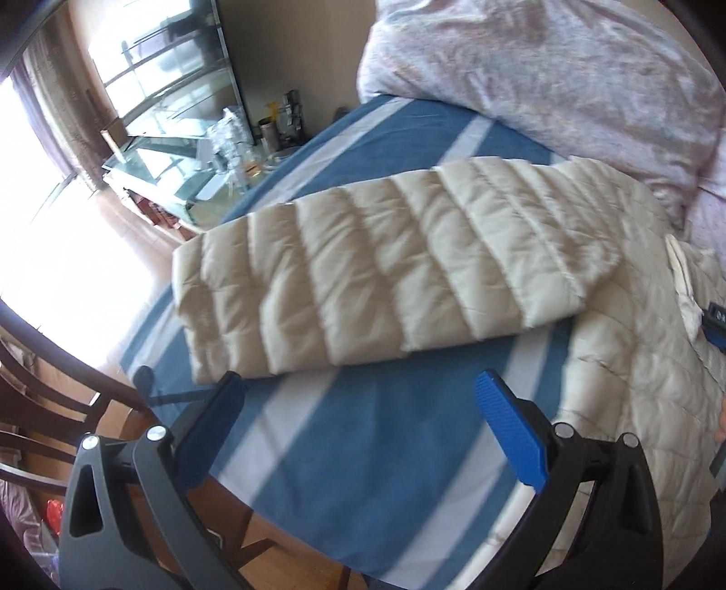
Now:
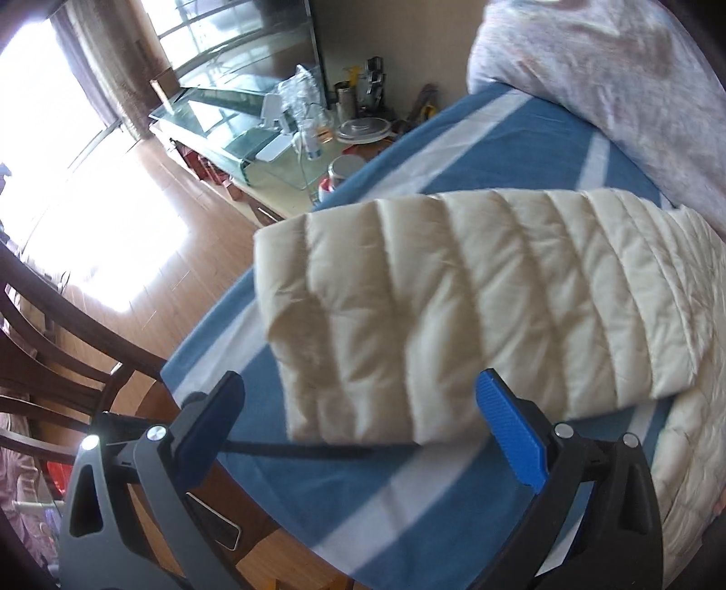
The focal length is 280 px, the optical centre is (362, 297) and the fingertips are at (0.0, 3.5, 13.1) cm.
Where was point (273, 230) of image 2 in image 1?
[184, 247]
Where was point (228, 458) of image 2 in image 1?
[161, 409]
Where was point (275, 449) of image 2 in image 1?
[189, 395]
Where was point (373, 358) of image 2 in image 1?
[238, 315]
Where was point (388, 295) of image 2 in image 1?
[248, 274]
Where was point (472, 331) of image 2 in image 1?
[305, 287]
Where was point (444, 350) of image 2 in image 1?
[283, 302]
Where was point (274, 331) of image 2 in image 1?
[181, 309]
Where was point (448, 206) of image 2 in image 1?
[298, 207]
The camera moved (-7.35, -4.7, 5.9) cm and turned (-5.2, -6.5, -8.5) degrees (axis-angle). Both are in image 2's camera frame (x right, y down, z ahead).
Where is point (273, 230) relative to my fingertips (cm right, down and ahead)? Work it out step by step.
Same point in image 1: (184, 247)
Lens distortion: too large to triangulate
Depth: about 17.4 cm
Right of the camera: about -5.9 cm
Down from the camera: about -4.4 cm
Offset = (right, down, depth) - fingertips = (-5.9, -4.4, 17.4) - (0.0, 3.5, 13.1) = (-5.9, -7.9, 4.3) cm
Would closing now pinch that exact spot? no
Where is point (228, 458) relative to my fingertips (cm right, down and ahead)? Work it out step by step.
Same point in image 1: (161, 409)
Lens distortion: too large to triangulate
Depth: about 13.9 cm
Right of the camera: about -8.4 cm
Down from the camera: about 10.0 cm
Offset = (right, down, depth) - fingertips = (-8.4, 10.0, 13.9) - (0.0, 3.5, 13.1) = (-8.4, 6.5, 0.8) cm
Would closing now pinch that exact spot? no
